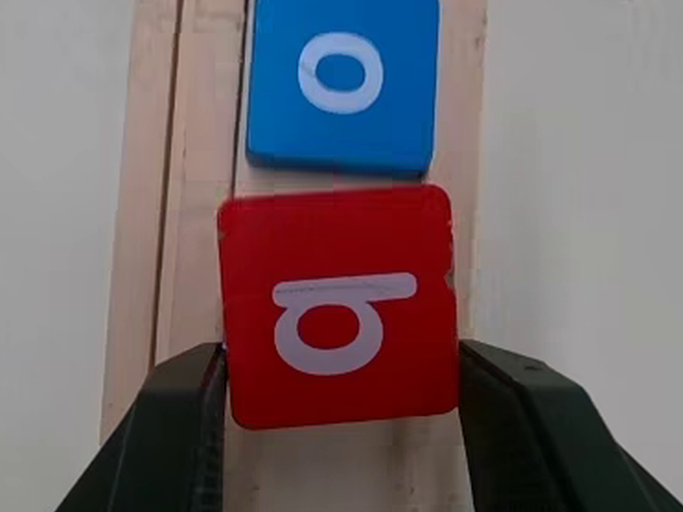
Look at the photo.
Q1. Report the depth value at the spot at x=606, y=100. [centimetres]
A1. Roughly 14.9 cm.

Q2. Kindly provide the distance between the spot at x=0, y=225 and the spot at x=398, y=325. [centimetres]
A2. Roughly 7.7 cm.

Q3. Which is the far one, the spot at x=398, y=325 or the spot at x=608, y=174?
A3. The spot at x=608, y=174.

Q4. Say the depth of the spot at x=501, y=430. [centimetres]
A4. Roughly 8.4 cm.

